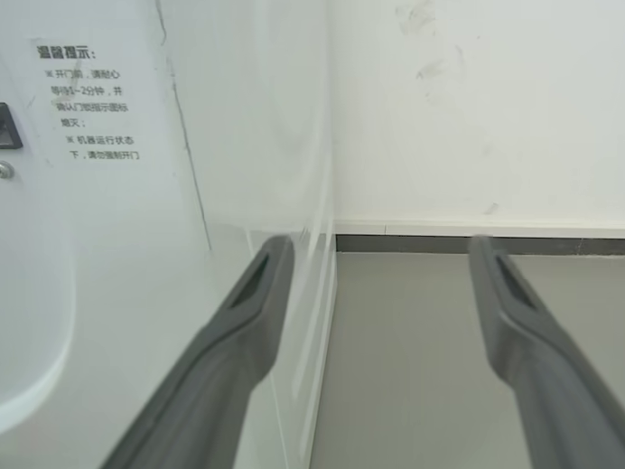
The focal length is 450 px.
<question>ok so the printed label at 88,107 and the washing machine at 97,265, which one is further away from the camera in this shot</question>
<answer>the washing machine</answer>
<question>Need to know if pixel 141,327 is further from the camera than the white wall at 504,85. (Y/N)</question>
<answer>N</answer>
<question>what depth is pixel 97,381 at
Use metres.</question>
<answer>0.292 m</answer>
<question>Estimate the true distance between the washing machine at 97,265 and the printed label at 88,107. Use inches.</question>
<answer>3.3 in</answer>
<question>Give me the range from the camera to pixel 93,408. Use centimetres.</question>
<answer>30.9 cm</answer>
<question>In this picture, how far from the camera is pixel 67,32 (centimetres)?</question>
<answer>17.7 cm</answer>
